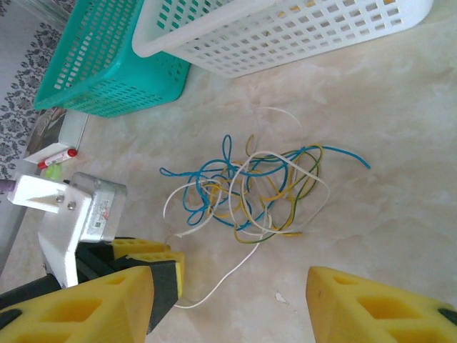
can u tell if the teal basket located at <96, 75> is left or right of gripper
left
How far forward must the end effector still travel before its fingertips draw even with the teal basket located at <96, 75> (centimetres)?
24.5
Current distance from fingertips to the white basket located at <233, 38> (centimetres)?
19.8
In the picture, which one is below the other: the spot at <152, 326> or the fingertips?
the spot at <152, 326>
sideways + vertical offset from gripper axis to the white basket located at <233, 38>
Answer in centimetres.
right: 0.4, up: 7.3
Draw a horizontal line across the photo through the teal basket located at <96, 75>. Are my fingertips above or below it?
below
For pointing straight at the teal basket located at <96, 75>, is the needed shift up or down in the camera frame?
up
